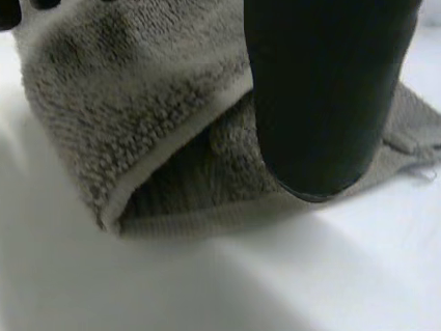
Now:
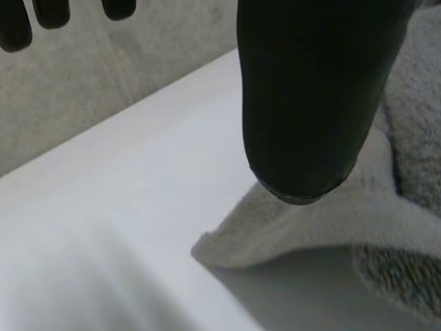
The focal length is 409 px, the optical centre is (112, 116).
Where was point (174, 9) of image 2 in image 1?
out of view
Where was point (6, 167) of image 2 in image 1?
out of view
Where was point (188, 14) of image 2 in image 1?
out of view
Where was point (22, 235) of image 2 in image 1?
out of view
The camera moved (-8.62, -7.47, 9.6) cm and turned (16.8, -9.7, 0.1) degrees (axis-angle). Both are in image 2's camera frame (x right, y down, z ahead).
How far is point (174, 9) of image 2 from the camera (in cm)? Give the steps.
Same point in image 1: out of view, so can't triangulate
Depth by eye ~ 68.9 cm
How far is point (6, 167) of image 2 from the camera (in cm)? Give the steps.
Same point in image 1: out of view, so can't triangulate
Depth by eye ~ 62.5 cm
